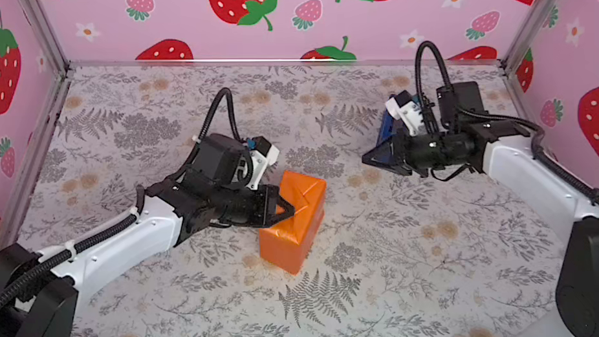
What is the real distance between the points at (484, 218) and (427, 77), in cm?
39.8
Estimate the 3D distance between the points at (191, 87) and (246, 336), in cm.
60.7
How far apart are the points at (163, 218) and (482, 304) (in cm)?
62.6
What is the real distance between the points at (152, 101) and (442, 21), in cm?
74.9
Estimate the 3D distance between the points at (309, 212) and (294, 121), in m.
0.332
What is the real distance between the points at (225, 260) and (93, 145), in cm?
41.5
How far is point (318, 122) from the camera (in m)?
1.123
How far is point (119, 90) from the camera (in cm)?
119.1
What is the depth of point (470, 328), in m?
0.830
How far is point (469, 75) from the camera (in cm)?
122.8
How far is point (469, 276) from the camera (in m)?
0.885
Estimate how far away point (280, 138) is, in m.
1.094
